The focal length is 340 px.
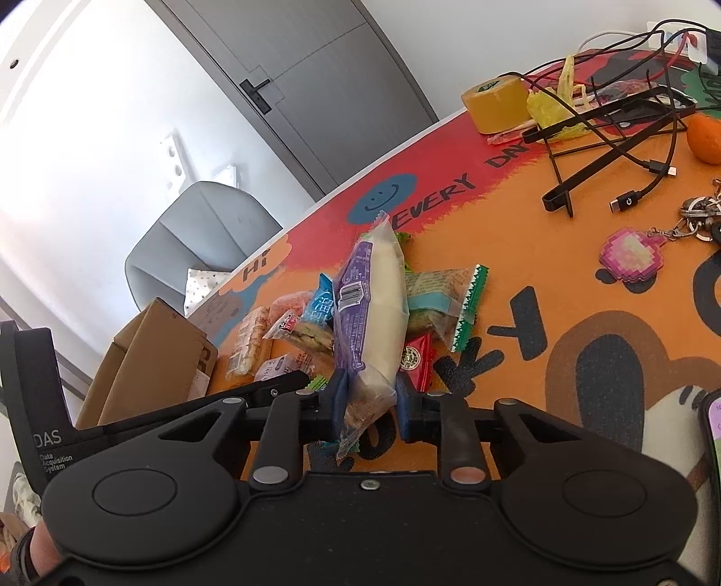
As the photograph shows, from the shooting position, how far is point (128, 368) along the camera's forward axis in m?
0.25

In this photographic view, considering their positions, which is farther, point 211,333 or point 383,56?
point 383,56

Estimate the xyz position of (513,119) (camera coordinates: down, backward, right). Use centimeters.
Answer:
(-20.3, -31.9, 16.2)

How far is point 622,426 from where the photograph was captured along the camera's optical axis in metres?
0.11

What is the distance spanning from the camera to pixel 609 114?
240mm

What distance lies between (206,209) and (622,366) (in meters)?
1.03

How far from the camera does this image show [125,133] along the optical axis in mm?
1386

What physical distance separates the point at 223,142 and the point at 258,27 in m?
0.69

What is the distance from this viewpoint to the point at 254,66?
4.573 feet

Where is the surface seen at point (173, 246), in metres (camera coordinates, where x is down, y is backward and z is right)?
(-0.155, -0.884, -0.592)

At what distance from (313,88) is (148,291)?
1371 mm

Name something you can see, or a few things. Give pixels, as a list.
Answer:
- long purple-and-clear bread packet [370, 311]

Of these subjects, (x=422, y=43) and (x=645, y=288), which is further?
(x=422, y=43)

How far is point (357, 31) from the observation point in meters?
1.39

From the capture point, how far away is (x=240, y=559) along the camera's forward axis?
0.04 meters

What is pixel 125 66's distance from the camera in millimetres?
1158

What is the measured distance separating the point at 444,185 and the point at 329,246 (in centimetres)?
14.5

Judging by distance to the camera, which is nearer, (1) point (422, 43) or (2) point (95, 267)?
(1) point (422, 43)
